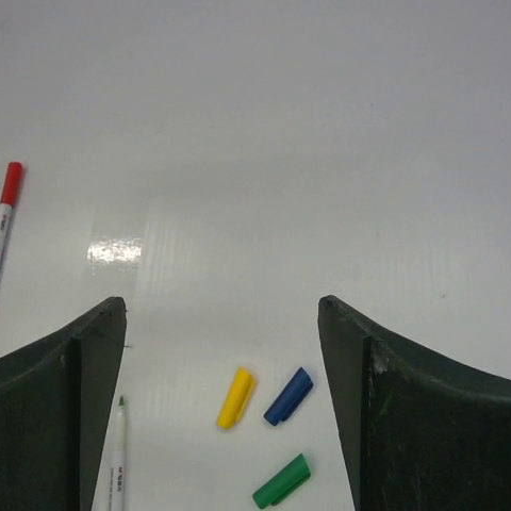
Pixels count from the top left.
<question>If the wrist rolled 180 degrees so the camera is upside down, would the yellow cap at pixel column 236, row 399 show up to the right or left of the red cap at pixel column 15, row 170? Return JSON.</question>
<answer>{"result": "left"}</answer>
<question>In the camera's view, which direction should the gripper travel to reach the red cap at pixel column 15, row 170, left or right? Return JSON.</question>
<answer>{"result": "left"}</answer>
